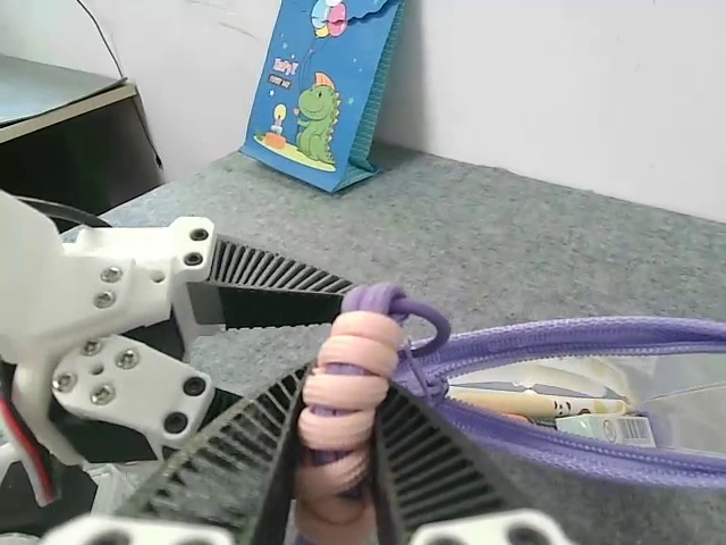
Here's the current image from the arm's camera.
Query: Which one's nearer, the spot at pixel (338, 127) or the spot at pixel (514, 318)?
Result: The spot at pixel (514, 318).
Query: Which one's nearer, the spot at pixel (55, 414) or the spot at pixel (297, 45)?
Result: The spot at pixel (55, 414).
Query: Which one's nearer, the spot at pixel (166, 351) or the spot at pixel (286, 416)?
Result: The spot at pixel (286, 416).
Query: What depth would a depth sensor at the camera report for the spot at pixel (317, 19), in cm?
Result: Approximately 61.7 centimetres.
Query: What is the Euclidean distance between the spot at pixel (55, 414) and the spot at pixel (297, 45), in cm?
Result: Approximately 59.6 centimetres.
